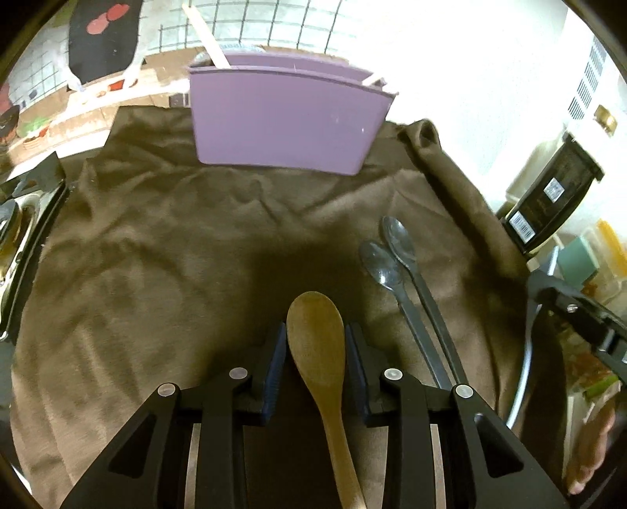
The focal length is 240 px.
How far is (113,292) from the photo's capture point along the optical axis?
4.86 inches

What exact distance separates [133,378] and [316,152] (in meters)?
0.238

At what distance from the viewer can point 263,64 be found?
18.3 centimetres

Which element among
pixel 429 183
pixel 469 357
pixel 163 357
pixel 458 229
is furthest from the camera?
pixel 429 183

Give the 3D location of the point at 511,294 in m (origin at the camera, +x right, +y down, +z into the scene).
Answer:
(0.195, 0.029, 0.177)

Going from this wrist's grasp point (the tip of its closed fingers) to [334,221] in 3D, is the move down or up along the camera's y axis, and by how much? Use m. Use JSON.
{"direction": "up", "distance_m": 0.071}

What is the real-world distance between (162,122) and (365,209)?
0.291m

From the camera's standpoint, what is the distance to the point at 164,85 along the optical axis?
0.757 feet

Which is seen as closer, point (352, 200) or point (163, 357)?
point (163, 357)

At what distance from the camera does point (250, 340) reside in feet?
0.441

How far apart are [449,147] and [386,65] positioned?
6.37 inches

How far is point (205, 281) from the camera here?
14.8 centimetres

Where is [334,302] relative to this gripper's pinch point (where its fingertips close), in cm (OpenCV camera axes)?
(1.4, -0.9, 3.0)

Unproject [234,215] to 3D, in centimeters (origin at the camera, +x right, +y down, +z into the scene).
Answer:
(-6.3, -3.9, 18.1)

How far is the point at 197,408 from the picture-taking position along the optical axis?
2.47 inches

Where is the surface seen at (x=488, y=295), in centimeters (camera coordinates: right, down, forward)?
(17.2, 3.0, 19.2)

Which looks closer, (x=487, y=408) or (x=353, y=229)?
(x=487, y=408)

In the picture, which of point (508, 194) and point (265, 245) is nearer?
point (265, 245)

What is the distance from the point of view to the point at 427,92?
29.8 cm

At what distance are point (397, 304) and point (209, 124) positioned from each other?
22.1 centimetres

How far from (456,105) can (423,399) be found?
380 millimetres

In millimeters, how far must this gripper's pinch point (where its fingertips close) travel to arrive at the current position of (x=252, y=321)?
39

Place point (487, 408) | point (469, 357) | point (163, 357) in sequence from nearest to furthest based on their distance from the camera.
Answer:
point (487, 408)
point (163, 357)
point (469, 357)

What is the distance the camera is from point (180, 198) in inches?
6.97

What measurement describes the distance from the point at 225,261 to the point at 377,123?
180mm

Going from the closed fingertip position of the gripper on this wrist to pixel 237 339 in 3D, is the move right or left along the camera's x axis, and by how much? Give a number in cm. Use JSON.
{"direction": "left", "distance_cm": 4.5}

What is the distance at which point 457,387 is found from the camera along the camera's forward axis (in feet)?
0.214
